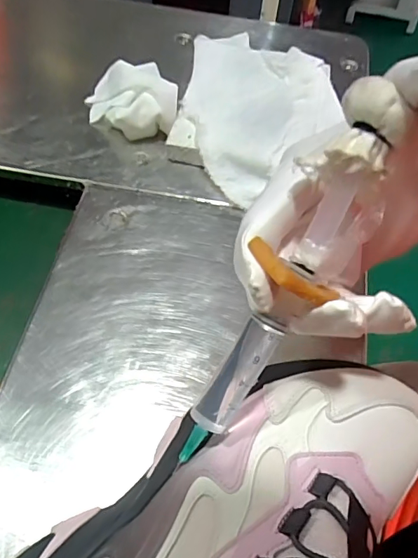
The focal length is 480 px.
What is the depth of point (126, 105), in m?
0.420
